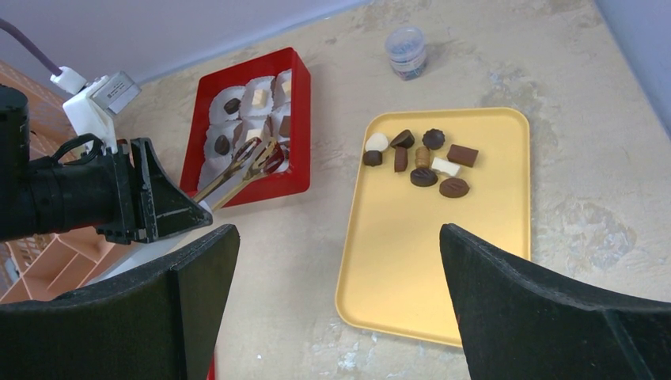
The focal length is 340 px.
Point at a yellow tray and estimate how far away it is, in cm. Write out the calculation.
Location: (396, 268)
Opposite edges: (421, 339), (462, 109)
Span in the image = sqrt((462 - 421)^2 + (339 - 109)^2) = 234 px
Real span: about 30.9 cm
Distance from the camera = focal length * real span / span in the image = 340 * 30.9 / 234 = 44.9 cm
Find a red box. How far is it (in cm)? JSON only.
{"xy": [299, 111], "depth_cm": 53.9}
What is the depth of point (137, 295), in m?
0.08
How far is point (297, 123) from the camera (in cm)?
52.1
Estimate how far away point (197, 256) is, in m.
0.11
